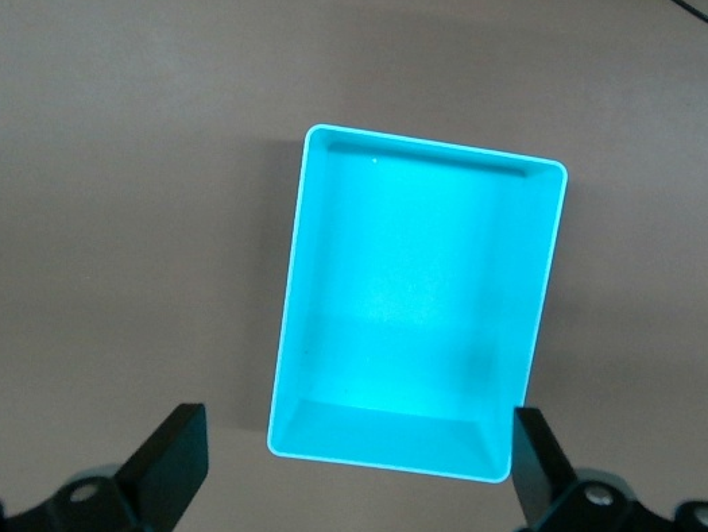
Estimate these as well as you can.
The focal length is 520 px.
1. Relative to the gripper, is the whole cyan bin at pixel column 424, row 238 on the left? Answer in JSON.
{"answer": false}
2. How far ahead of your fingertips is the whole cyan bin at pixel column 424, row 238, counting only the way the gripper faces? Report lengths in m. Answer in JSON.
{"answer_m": 0.415}
